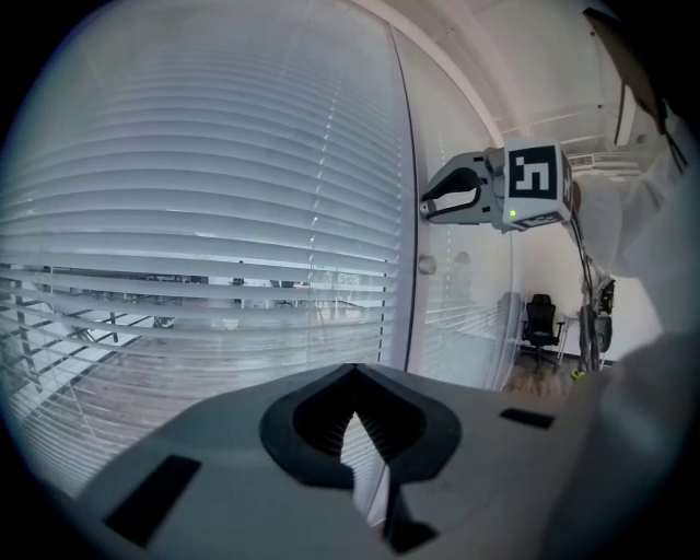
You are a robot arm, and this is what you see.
Question: What's the camera's distance to the point at (463, 292)? (in centimeters)
Answer: 41.6 cm.

Question: 60 cm — is the point at (433, 287) closer than that to the camera? Yes or no?
Answer: Yes.

Question: the depth at the point at (473, 205)? (in centimeters)
Answer: 18.1 cm.

Question: Does the point at (220, 155) sit beyond the 8 cm mark from the camera? Yes or no?
Answer: Yes.

